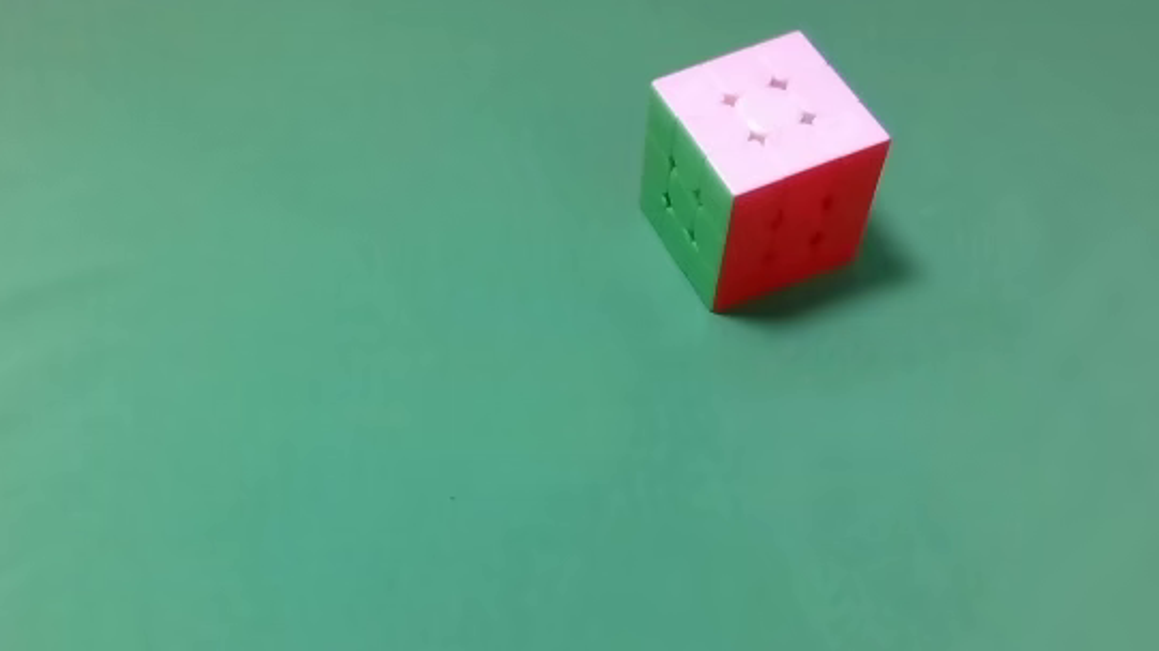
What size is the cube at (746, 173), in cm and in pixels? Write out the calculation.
Physical size ≈ 8.0 cm
Opposite edges: (646, 212), (876, 123)
Size in pixels = √((876 - 646)² + (212 - 123)²) = 247 px
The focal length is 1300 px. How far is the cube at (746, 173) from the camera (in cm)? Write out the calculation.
Depth = focal length · physical size / size in pixels = 1300 · 8.0 / 247 = 42.1 cm
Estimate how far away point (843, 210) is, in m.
0.415
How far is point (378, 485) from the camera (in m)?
0.403
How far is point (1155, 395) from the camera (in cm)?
41.1
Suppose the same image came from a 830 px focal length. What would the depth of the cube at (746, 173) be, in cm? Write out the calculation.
Depth = focal length · physical size / size in pixels = 830 · 8.0 / 247 = 26.9 cm
